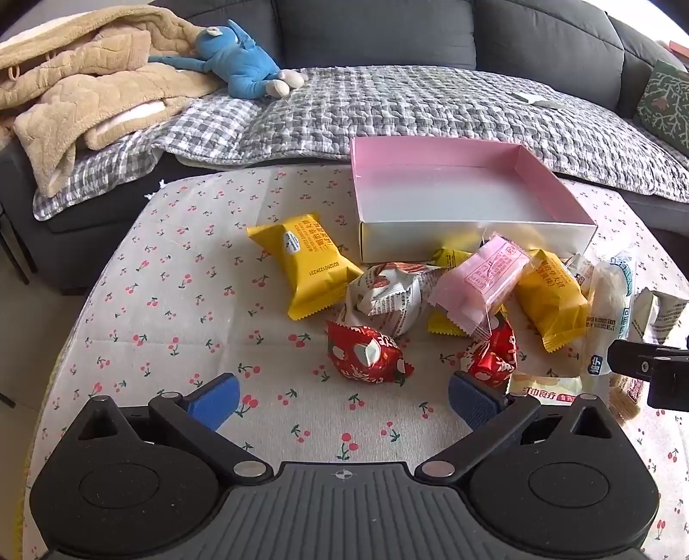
> Is the spot at pixel column 128, row 254 or the spot at pixel column 498, row 96 the nearer one?
The spot at pixel column 128, row 254, it seems.
> Is the spot at pixel column 212, row 439 or the spot at pixel column 483, row 379 the nearer one?
The spot at pixel column 212, row 439, it seems.
> Is the spot at pixel column 312, row 319 or the spot at pixel column 216, row 80 the nearer one?
The spot at pixel column 312, row 319, it seems.
> What's the camera's distance to the spot at pixel column 131, row 416?
It's about 7.8 cm away.
> Estimate how far the spot at pixel column 216, row 80 lies from the spot at pixel column 128, row 254 in the physical scene.
It comes to 58.8 cm.
